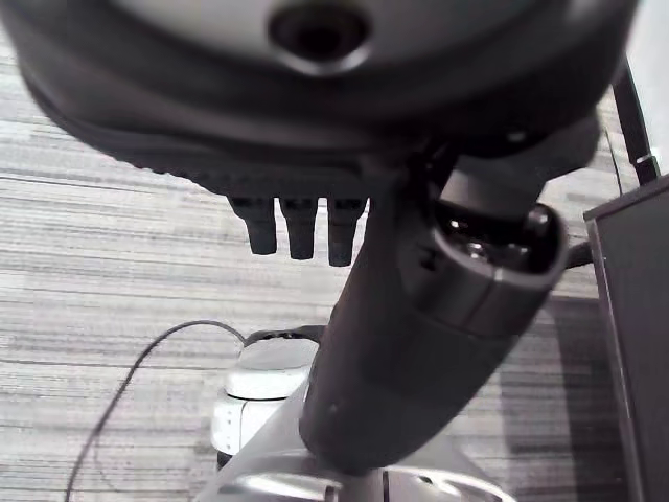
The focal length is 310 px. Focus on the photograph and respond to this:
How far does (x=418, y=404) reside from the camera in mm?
84

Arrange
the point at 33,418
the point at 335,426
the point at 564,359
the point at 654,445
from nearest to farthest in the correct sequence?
the point at 335,426 < the point at 654,445 < the point at 33,418 < the point at 564,359

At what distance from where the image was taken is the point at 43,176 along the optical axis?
0.584 meters

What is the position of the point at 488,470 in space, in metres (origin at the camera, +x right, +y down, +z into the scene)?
(0.303, 0.410, 0.624)

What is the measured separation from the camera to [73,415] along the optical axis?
1.686 feet

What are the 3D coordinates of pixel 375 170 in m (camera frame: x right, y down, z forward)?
(0.008, -0.018, 0.060)

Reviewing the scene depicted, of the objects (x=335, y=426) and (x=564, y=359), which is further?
(x=564, y=359)

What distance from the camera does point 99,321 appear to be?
54.4cm

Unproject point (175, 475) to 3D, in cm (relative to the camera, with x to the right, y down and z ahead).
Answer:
(-26.3, 34.9, 51.8)

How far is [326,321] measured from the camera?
0.607m

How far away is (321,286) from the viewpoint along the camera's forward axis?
24.45 inches

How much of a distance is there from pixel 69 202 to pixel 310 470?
68.6 centimetres

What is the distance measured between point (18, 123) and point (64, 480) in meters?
0.651

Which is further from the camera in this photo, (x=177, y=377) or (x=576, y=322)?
(x=576, y=322)

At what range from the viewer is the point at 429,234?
0.059m

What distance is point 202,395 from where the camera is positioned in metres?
0.548

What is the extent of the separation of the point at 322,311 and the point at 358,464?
49.1 centimetres

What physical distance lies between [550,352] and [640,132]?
2.218ft

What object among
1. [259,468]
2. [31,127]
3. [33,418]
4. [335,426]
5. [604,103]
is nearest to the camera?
[335,426]

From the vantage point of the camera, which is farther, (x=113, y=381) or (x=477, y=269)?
(x=113, y=381)

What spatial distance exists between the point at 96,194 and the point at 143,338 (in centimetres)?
28.7

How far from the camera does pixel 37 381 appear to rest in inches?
20.29

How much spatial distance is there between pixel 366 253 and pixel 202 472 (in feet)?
2.008
